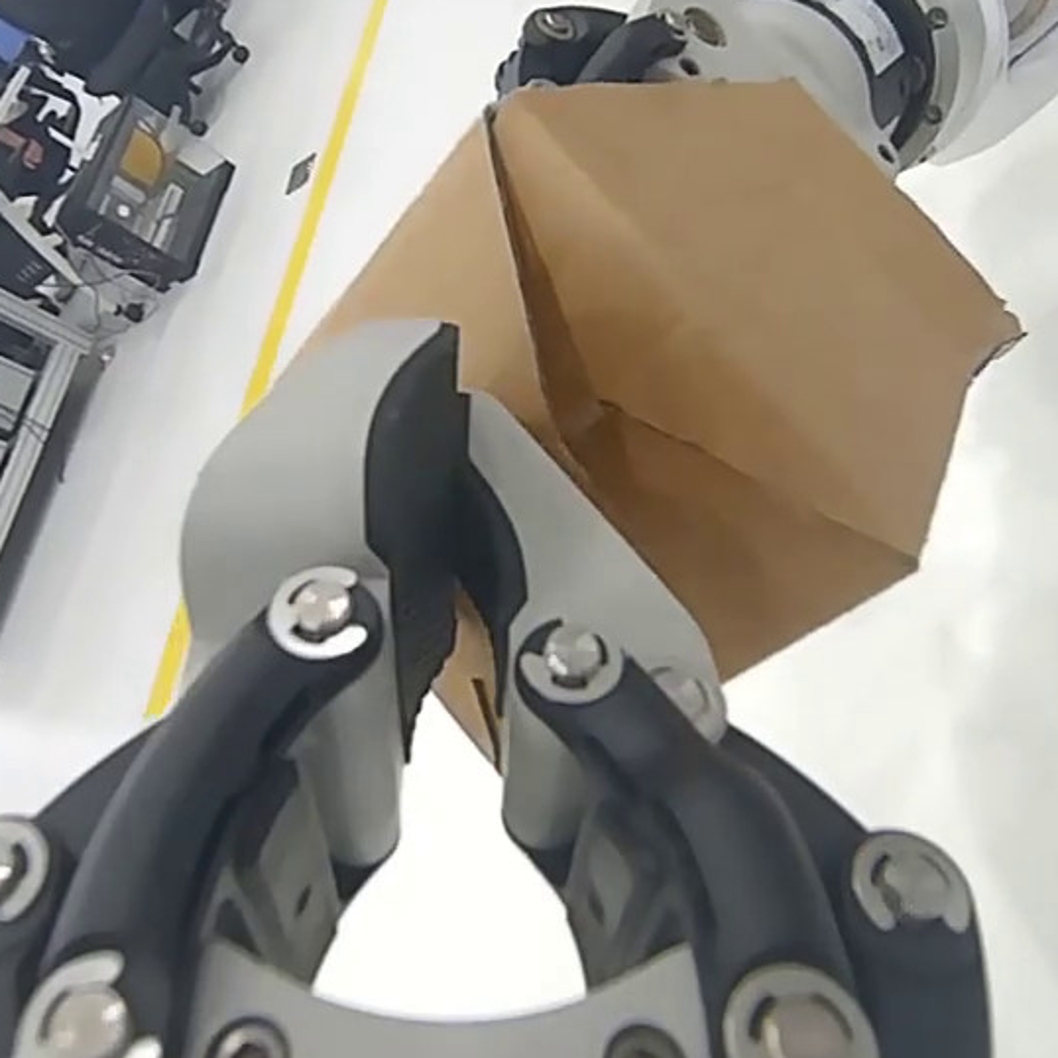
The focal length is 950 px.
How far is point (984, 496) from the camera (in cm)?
39.1
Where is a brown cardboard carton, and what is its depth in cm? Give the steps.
Position in the image: (691, 288)
Endpoints: (470, 134), (927, 522)
Span in pixels = √((927 - 470)² + (522 - 134)²) = 599 px
Physical span ≈ 8.4 cm
Distance from the camera = focal length × physical span / span in pixels = 950 × 8.4 / 599 = 13.3 cm
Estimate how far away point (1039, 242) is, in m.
0.418
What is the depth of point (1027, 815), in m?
0.332
